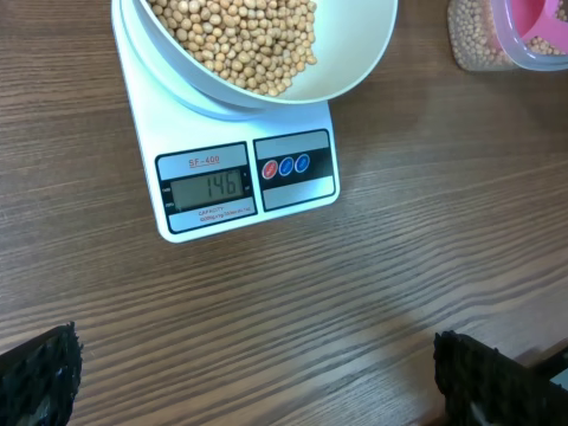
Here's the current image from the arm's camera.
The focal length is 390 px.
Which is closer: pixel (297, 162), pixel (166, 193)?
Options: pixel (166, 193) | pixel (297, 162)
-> pixel (166, 193)
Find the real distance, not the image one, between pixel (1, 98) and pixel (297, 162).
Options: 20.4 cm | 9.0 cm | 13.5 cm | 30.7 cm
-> 20.4 cm
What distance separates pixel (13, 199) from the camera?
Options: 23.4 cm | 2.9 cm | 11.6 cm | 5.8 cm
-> 23.4 cm
